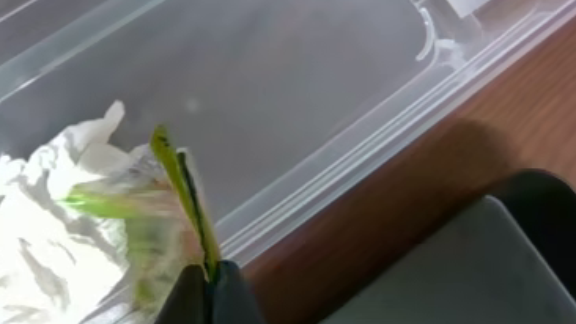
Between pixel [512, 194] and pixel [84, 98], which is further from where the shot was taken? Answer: pixel [512, 194]
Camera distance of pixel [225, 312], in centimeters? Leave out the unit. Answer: 7.8
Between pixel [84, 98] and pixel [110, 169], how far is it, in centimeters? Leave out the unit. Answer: 4.5
